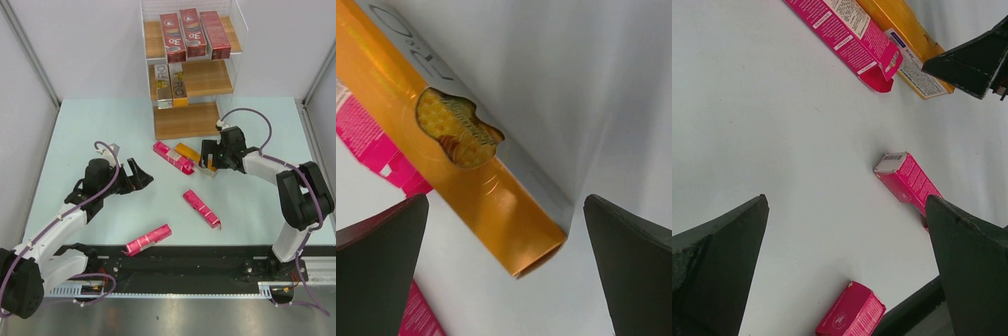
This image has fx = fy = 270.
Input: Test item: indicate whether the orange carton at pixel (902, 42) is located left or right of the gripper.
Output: right
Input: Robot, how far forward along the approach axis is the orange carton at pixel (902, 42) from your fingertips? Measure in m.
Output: 0.225
